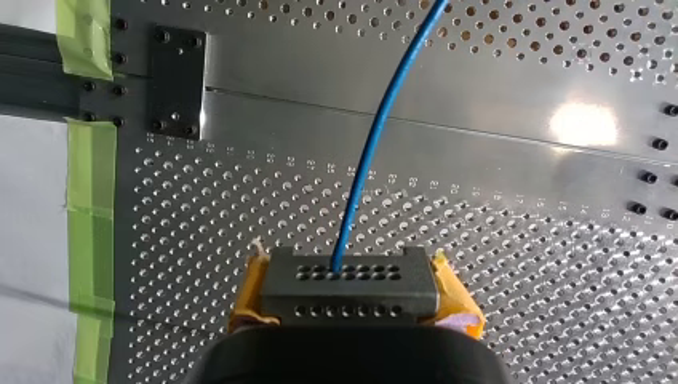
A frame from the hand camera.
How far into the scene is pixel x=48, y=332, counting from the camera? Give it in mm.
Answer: Roughly 546 mm.
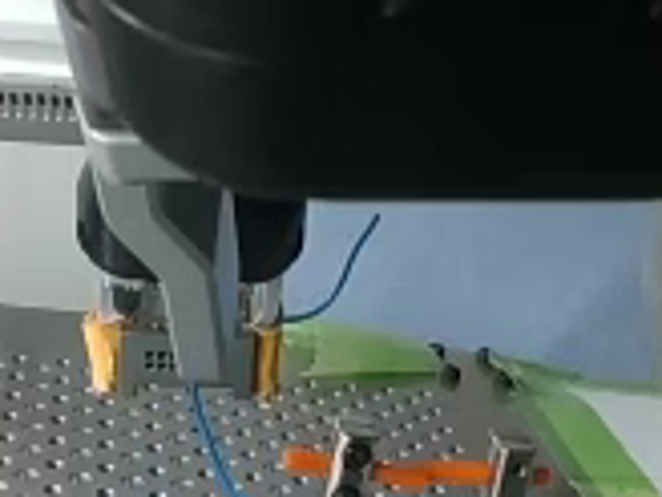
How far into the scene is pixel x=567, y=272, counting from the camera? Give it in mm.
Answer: Roughly 795 mm.
